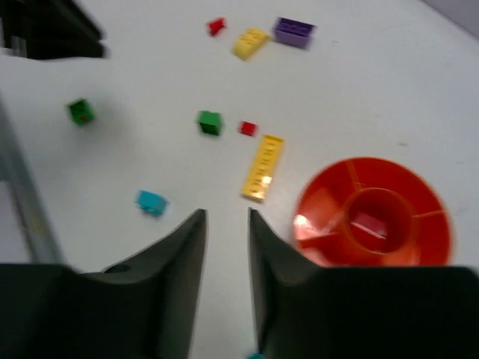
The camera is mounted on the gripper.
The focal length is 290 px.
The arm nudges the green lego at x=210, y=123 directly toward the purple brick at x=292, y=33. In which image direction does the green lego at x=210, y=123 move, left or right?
Right.
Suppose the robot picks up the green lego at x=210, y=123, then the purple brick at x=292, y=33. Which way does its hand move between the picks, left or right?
Right.
